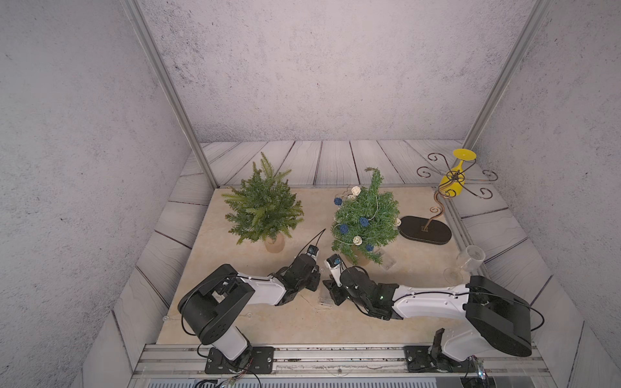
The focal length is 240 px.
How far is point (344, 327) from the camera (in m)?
0.81
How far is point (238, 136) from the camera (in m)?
1.07
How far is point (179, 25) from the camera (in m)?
0.76
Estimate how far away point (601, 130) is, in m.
0.58
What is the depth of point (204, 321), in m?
0.44
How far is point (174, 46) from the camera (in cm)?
80.2
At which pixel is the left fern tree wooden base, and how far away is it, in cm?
(274, 242), 97.4 cm
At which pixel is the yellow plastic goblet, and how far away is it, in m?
(452, 183), 0.840 m
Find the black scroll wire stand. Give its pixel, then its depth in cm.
(455, 180), 82.3 cm
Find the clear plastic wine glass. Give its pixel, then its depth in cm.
(474, 255), 78.1 cm
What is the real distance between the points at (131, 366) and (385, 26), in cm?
129.1
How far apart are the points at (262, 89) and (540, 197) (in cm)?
99.3
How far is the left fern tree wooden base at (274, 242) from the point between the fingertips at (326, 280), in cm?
26.6
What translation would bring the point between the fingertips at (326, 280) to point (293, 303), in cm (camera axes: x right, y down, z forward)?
-11.5, 9.4, 3.2
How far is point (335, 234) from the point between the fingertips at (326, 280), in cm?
16.1
